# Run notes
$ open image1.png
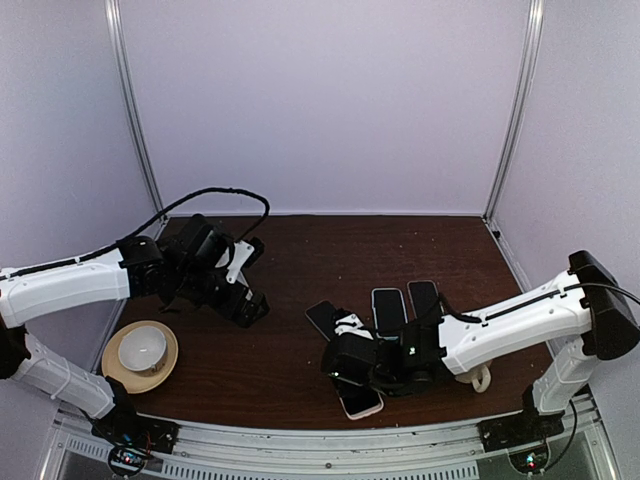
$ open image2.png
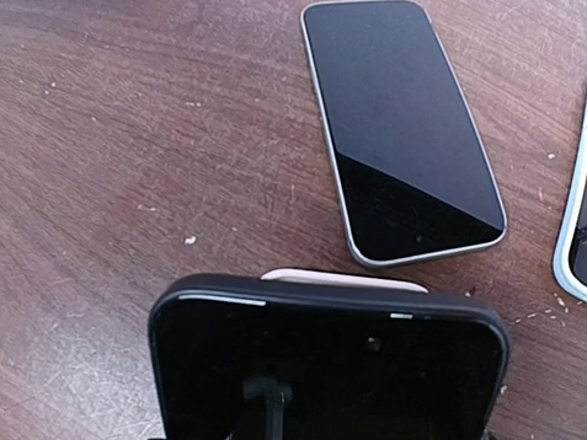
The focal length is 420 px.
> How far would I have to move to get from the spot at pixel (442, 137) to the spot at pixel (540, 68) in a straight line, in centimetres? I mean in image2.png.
About 9.4cm
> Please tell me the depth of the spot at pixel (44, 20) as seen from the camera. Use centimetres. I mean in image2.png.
About 22.6cm
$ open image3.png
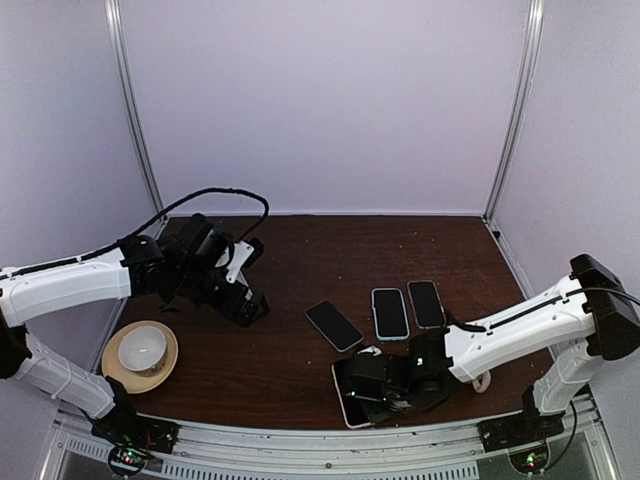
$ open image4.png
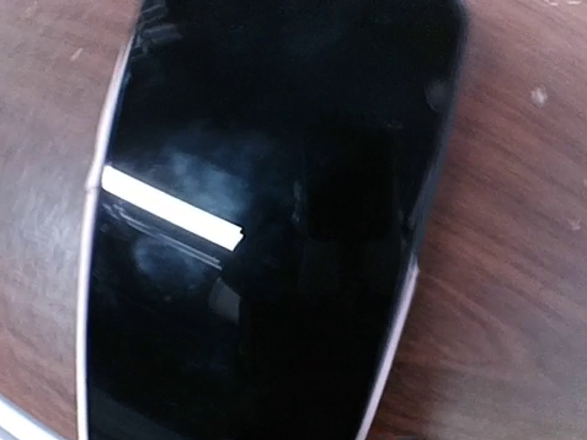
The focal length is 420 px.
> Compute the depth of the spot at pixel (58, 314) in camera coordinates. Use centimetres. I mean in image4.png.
About 10.8cm
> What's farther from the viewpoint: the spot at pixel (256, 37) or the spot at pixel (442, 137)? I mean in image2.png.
The spot at pixel (256, 37)
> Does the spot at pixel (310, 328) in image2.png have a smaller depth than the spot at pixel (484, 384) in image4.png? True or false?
True
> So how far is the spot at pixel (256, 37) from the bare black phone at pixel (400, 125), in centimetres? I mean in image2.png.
About 9.2cm
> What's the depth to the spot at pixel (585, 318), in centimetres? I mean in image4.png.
About 9.8cm
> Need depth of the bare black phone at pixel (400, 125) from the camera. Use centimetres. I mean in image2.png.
About 18.2cm
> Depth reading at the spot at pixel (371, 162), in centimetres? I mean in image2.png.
About 17.7cm
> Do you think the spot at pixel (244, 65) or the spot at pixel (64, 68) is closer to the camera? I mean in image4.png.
The spot at pixel (244, 65)
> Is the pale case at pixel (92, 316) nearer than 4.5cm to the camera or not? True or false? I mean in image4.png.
False
